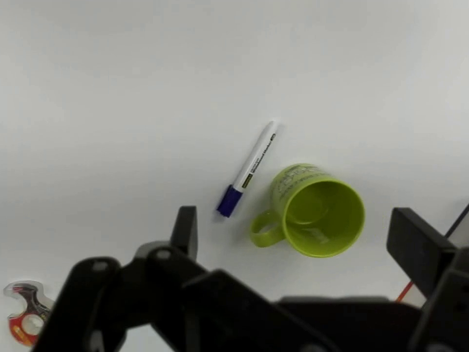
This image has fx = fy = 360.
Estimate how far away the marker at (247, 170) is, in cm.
43.7
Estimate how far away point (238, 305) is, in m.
0.085
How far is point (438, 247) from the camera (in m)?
0.126
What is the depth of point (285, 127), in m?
0.442
